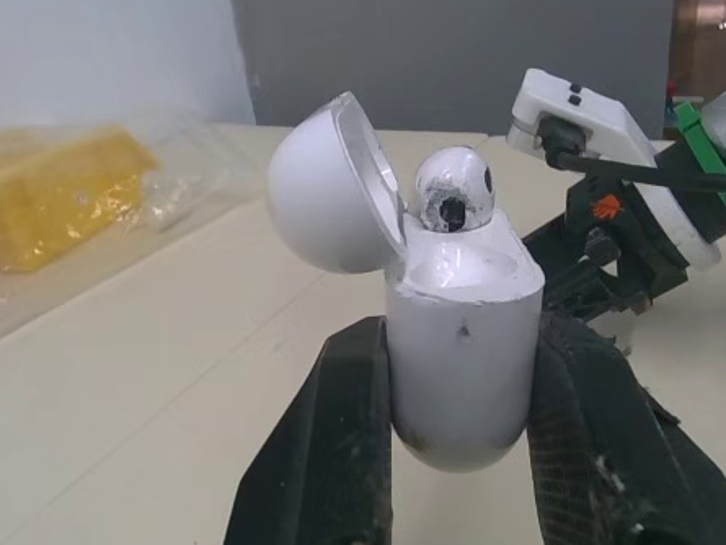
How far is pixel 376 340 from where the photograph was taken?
0.278 ft

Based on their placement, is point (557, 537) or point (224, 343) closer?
point (557, 537)

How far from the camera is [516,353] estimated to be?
78 millimetres

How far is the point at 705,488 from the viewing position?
0.201 ft

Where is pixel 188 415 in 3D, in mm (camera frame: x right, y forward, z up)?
(-85, 315, -70)

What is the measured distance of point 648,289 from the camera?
262 millimetres

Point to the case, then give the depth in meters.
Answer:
(455, 351), 0.077 meters

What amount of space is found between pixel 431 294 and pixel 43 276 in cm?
47.1

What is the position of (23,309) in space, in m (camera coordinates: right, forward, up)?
(-0.228, 0.442, -0.025)

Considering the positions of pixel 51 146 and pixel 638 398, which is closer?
pixel 638 398

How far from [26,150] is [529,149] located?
0.44 metres

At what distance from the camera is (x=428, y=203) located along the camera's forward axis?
0.08 m

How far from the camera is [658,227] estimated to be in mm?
244

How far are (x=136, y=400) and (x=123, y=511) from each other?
7.8 centimetres

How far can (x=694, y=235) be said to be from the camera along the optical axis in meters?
0.24

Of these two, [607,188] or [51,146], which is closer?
[607,188]

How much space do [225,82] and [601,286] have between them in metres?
0.72

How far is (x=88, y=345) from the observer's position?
0.39 m
